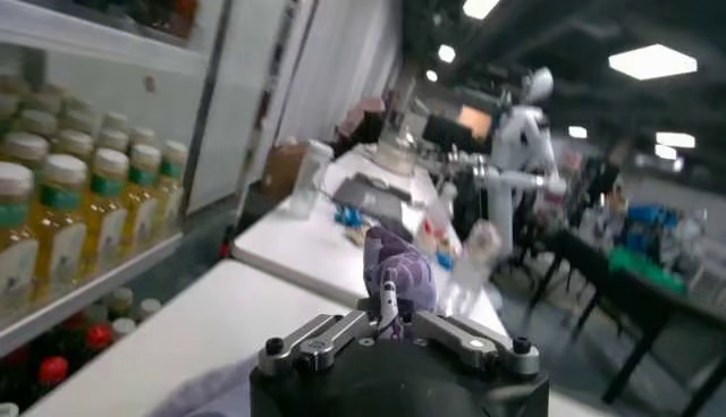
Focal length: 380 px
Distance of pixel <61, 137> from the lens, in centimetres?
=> 53.1 cm or so.
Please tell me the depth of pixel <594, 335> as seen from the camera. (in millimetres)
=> That's 3186 mm.
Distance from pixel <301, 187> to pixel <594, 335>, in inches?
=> Around 129.5 in.
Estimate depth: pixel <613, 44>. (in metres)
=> About 5.103 m from the camera.
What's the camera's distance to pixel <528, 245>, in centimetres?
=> I'd say 374.2 cm.
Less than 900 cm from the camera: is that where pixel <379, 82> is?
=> yes
